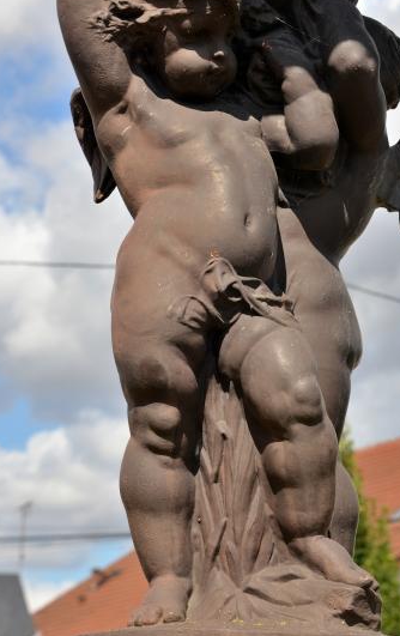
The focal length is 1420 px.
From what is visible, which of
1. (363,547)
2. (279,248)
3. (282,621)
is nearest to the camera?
(282,621)

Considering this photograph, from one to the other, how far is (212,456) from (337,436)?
45cm

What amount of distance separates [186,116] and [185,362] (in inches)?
35.9

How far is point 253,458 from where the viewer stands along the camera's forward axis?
4.79 metres

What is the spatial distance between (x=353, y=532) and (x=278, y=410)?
0.64 meters

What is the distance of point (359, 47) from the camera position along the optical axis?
17.2 ft

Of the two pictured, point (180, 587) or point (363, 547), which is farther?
point (363, 547)

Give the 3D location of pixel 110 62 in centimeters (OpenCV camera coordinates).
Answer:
(-32, -92, 513)

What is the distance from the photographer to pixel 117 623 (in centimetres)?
2436

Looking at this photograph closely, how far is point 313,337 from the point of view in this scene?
5.11 metres

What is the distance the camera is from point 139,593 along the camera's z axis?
86.3ft

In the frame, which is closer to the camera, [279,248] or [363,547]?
[279,248]

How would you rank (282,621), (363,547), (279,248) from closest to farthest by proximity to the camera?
(282,621)
(279,248)
(363,547)

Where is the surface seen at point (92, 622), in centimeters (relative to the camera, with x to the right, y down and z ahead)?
(-195, 552, 2589)

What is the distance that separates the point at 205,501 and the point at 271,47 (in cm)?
173

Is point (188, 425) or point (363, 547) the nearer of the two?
point (188, 425)

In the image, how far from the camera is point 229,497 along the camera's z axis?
478 centimetres

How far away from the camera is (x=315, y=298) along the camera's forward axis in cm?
517

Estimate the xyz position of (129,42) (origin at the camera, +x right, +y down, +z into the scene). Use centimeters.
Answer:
(-26, -101, 517)

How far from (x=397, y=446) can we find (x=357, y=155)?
2308cm

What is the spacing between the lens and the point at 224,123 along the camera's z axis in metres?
5.12

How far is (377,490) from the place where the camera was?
26.5 m

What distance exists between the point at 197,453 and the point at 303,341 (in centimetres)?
53
